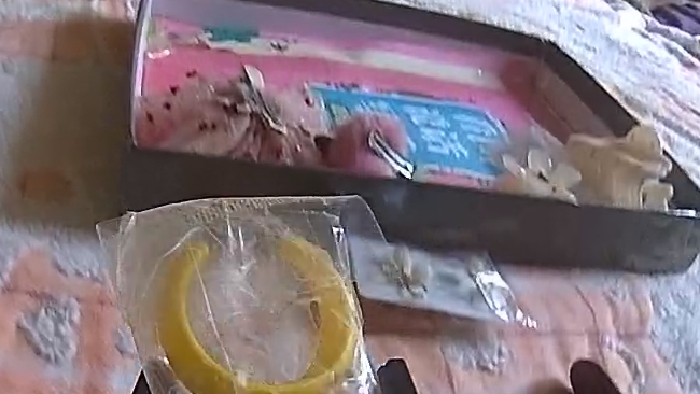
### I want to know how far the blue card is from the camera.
14.3 inches

